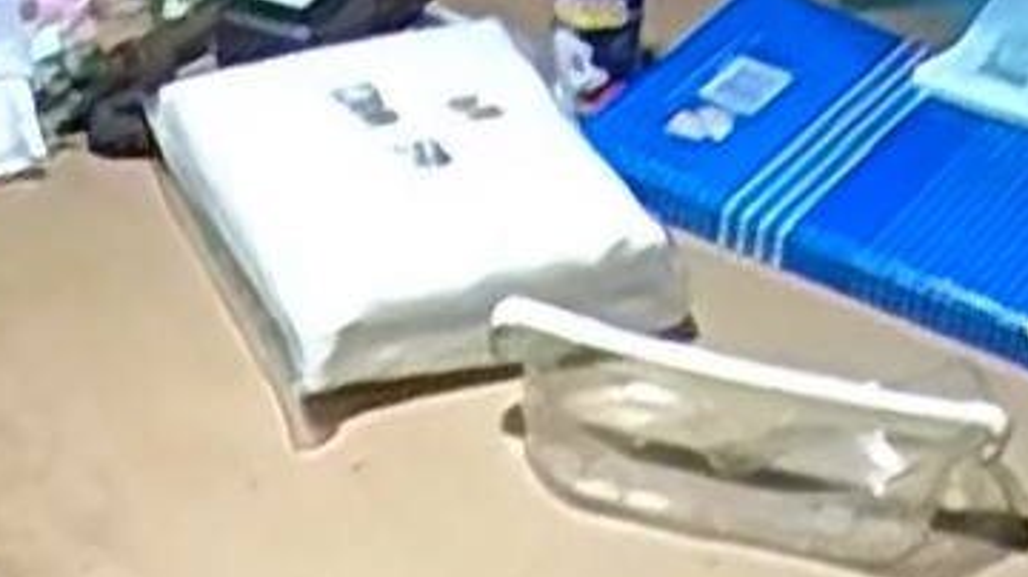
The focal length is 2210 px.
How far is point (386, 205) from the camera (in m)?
0.919
